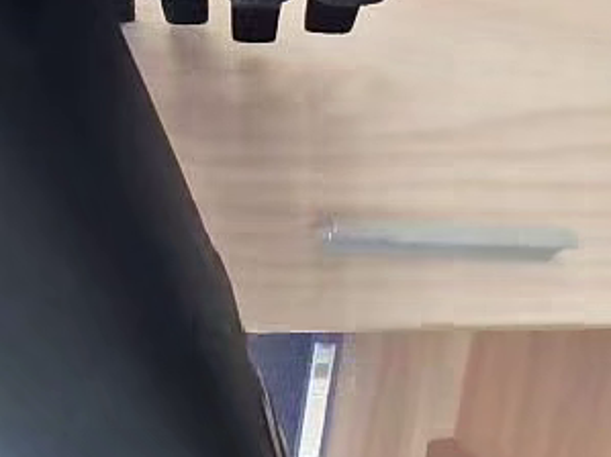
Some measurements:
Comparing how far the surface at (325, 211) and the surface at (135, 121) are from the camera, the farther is the surface at (325, 211).
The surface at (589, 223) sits 13.2 in from the camera.
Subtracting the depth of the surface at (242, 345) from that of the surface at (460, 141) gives 8.9 in.
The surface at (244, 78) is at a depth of 9.7 in.
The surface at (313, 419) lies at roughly 26.4 in from the camera.
